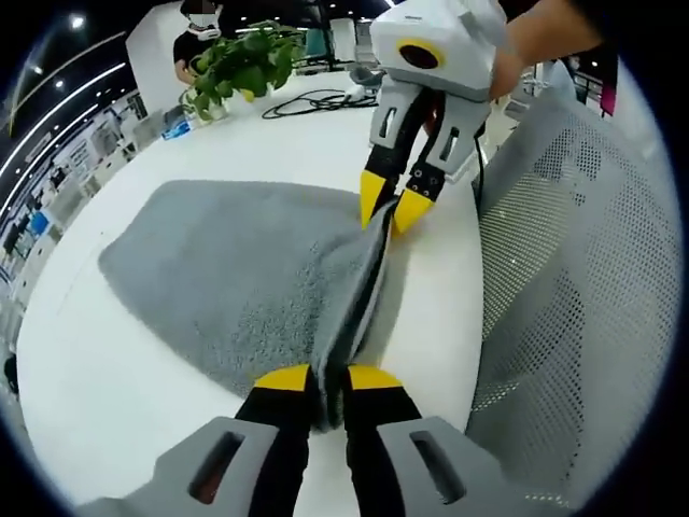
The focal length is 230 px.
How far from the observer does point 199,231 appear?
0.195m

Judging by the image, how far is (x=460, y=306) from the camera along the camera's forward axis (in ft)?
0.473

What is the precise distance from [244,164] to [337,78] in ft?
3.384

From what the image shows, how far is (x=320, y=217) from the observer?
19.0 centimetres

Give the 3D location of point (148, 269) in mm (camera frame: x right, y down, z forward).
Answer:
(-194, 7, 174)

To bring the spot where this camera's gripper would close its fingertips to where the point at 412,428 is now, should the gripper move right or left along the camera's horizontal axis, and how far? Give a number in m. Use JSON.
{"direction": "right", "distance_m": 0.026}

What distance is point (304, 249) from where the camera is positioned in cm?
16.8

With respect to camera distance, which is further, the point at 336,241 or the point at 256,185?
the point at 256,185

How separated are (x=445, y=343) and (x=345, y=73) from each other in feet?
5.075

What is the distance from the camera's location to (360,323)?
0.134m

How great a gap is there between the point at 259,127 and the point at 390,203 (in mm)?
417

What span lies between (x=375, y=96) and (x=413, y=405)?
2.191 feet

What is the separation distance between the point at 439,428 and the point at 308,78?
155.5 cm

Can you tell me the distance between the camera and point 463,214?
201 mm

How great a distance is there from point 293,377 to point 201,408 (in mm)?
88

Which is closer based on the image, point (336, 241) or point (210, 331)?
point (210, 331)

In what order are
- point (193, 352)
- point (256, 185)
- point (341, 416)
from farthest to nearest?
point (256, 185) → point (193, 352) → point (341, 416)

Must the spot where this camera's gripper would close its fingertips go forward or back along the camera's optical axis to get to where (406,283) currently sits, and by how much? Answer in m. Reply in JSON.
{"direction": "forward", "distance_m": 0.035}

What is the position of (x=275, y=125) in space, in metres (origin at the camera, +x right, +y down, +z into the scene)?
(-0.135, -0.296, 0.417)

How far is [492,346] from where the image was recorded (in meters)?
0.119

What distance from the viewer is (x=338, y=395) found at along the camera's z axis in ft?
0.354

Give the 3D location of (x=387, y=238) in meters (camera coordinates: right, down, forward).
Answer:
(0.037, -0.018, 0.169)

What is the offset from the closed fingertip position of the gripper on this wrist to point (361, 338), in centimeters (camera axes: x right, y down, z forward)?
(1.7, -0.5, 0.7)

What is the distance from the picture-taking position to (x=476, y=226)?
19.0 cm

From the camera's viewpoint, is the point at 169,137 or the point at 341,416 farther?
the point at 169,137

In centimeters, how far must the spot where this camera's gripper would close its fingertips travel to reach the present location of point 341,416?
3.9

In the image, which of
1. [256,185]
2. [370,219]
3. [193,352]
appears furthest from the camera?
[256,185]
